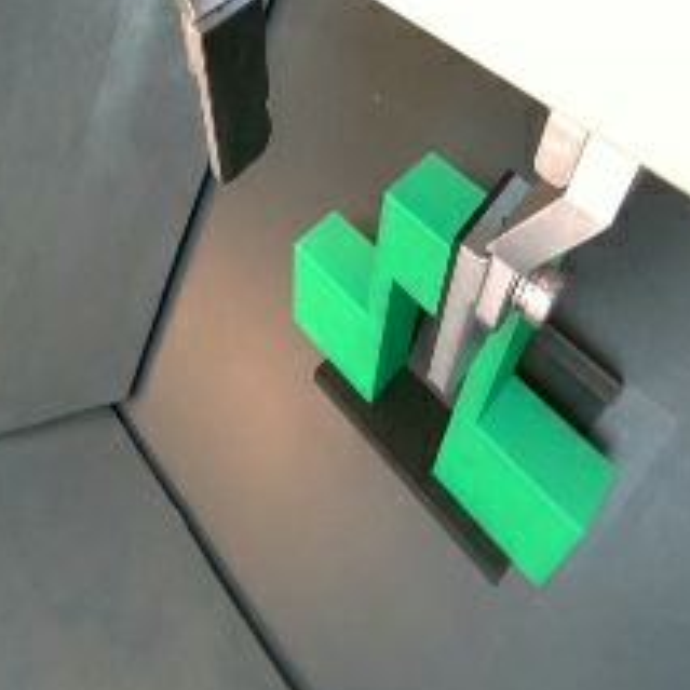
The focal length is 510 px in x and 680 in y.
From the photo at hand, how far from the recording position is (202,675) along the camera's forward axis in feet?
1.067

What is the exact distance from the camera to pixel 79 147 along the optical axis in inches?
13.18

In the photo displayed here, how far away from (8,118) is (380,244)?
0.279 meters

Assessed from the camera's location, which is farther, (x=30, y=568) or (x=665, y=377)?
(x=30, y=568)

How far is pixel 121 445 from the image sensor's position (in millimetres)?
396

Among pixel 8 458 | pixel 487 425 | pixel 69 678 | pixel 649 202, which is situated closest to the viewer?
pixel 487 425

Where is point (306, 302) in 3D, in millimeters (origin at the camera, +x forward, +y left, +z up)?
(274, 21, 17)

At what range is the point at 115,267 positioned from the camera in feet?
1.193

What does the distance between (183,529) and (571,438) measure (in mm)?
273

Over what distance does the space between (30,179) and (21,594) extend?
0.726 feet

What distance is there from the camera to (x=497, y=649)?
0.270 m

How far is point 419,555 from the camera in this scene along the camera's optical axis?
0.951 ft

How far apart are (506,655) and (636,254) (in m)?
0.163

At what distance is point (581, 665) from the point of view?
251 millimetres

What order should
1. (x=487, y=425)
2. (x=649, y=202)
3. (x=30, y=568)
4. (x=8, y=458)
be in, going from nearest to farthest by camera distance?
(x=487, y=425), (x=649, y=202), (x=30, y=568), (x=8, y=458)

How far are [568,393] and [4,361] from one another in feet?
1.281

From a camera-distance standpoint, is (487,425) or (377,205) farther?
(377,205)

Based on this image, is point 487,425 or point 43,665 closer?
point 487,425

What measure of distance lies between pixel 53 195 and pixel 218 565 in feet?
0.758

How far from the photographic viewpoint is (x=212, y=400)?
14.33 inches

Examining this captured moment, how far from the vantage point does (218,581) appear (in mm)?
355

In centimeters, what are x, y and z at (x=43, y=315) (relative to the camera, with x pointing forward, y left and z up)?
(36.6, 22.9, 1.7)

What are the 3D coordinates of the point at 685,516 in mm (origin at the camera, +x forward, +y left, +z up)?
(232, -149, -57)
